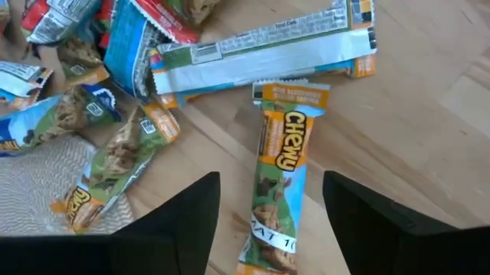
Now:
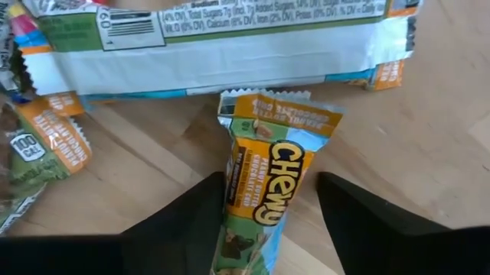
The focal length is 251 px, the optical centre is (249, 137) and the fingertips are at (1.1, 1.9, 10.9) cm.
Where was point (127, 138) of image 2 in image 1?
[200, 123]
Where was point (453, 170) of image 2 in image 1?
[435, 136]
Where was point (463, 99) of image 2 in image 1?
[427, 79]
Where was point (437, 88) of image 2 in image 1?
[405, 73]
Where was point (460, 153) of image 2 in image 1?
[437, 121]
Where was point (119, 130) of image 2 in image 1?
[195, 118]
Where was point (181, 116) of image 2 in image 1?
[232, 106]
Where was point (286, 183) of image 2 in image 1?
[296, 139]
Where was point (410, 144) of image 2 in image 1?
[394, 116]
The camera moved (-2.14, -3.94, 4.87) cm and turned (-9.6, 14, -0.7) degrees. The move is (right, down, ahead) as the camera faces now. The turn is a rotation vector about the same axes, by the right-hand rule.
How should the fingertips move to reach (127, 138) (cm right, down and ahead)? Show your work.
In image 1: (200, 123)
Lens distortion: small
With the camera's turn undone = (200, 123) rotated by (9.6, -14, 0.7) degrees = (130, 76)
Parallax in y = 76 - 138 = -62 px
Pixels from centre = 76 - 137 = -61 px
Depth = (focal length * move down - pixels from centre * move ahead) / parallax = (251 * (-3.94) - (-61) * 4.87) / (-62) = (-988.94 - (-297.07)) / (-62) = -691.87 / (-62) = 11.2 cm
Right of the camera = (x - centre x) * depth / focal length = (127 - 249) * 11.2 / 251 = -5.4 cm
Down from the camera = (y - centre y) * depth / focal length = (138 - 137) * 11.2 / 251 = 0.0 cm
From the fingertips = (right, down, depth) - fingertips = (-5.4, 0.0, 11.2) - (1.1, 1.9, 10.9) = (-6.5, -1.9, 0.3) cm
Would the fingertips close on that exact spot? no
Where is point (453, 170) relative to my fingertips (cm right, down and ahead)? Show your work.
In image 1: (435, 136)
Lens distortion: small
With the camera's turn undone = (435, 136) rotated by (9.6, -14, 0.7) degrees = (355, 98)
Parallax in x = 355 - 453 = -98 px
Pixels from centre = 355 - 249 = 106 px
Depth = (focal length * move right - pixels from centre * move ahead) / parallax = (251 * (-2.14) - 106 * 4.87) / (-98) = (-537.14 - 516.22) / (-98) = -1053.36 / (-98) = 10.7 cm
Right of the camera ~ 8.9 cm
Down from the camera ~ 1.4 cm
From the fingertips = (right, down, depth) - fingertips = (8.9, 1.4, 10.7) - (1.1, 1.9, 10.9) = (7.8, -0.5, -0.2) cm
Would the fingertips close on that exact spot? no
